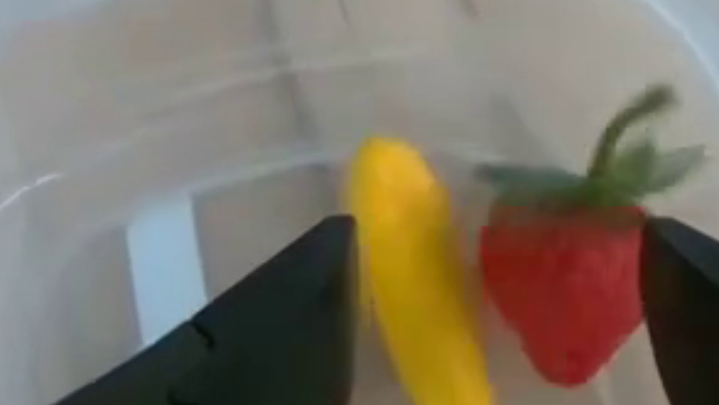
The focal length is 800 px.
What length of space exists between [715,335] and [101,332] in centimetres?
11.1

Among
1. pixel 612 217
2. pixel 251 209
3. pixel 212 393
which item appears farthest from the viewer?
pixel 251 209

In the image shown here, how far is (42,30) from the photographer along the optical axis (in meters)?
0.163

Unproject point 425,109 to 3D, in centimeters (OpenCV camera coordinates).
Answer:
(1.4, -1.9, 16.2)

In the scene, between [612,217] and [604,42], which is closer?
[612,217]

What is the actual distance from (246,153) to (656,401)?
0.093 metres

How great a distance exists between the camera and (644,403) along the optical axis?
154 millimetres

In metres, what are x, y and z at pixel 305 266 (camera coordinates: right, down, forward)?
(-0.006, 0.007, 0.092)

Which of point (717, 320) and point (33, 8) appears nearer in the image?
point (717, 320)

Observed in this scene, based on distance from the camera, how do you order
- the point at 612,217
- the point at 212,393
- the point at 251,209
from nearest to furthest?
1. the point at 212,393
2. the point at 612,217
3. the point at 251,209

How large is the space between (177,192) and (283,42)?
0.036 m

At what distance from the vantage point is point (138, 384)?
0.069 metres

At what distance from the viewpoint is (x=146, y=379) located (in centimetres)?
7.0

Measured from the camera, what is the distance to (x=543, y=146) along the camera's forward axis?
6.38 inches

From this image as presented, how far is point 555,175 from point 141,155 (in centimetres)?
8.2

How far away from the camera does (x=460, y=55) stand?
0.164 m

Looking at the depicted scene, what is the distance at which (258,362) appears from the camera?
0.233 ft

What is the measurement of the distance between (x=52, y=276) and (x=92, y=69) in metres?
0.040

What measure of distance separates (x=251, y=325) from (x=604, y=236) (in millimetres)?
72

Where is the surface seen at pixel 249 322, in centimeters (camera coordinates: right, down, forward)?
(-1.0, 1.1, 7.9)

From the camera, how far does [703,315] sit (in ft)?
0.277

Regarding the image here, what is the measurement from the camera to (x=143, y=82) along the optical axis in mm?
162

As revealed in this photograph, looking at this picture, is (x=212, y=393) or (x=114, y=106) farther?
(x=114, y=106)
